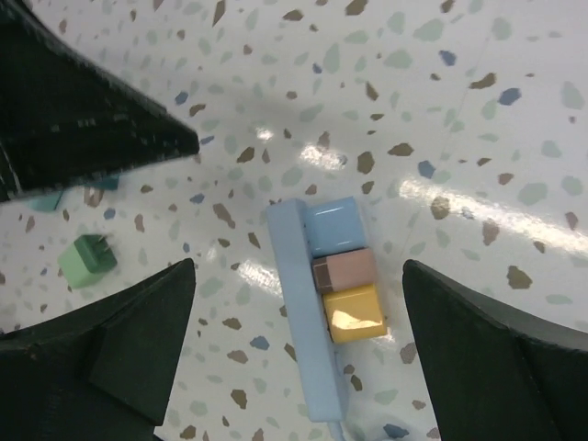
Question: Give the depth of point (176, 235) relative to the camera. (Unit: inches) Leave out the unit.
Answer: 14.1

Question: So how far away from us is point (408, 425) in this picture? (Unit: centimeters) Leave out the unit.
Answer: 29.1

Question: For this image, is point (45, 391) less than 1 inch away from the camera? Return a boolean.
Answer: false

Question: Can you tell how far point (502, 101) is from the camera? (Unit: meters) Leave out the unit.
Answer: 0.276

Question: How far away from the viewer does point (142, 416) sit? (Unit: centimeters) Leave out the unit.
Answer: 10.1

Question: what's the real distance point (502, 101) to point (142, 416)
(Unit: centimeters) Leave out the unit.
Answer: 30.5

